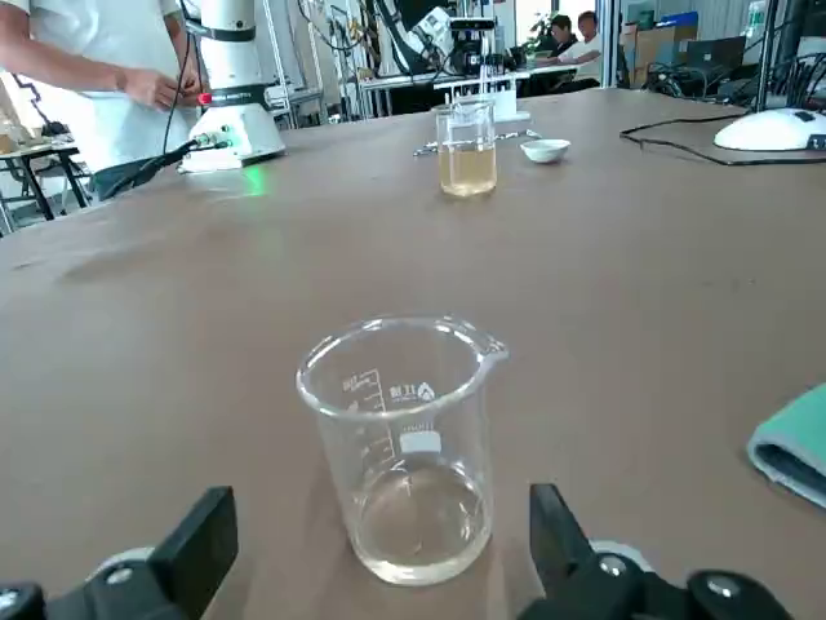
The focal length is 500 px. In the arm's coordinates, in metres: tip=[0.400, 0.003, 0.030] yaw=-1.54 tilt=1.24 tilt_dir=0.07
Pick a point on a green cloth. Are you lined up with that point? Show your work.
Green cloth: at (787, 446)
Where the gripper would land if lowered vertically: (387, 487)
Error right in the image ≈ 0.141 m
Error up in the image ≈ 0.024 m
Image right, in the arm's axes = (cos(yaw), sin(yaw)) = (cos(-1.54), sin(-1.54)) = (0.031, -1.000)
Image up, in the arm's axes = (-sin(yaw), cos(yaw)) = (1.000, 0.031)
Move = error right × image right + error up × image up = 0.141 × (0.031, -1.000) + 0.024 × (1.000, 0.031) = (0.028, -0.140) m
New position = tip + move = (0.400, 0.003) + (0.028, -0.140) = (0.428, -0.137) m
Distance to move = √(0.028² + (-0.140)²) = 0.143 m
Lined up (within 0.02 m)? 0.143 ≥ 0.02, so no
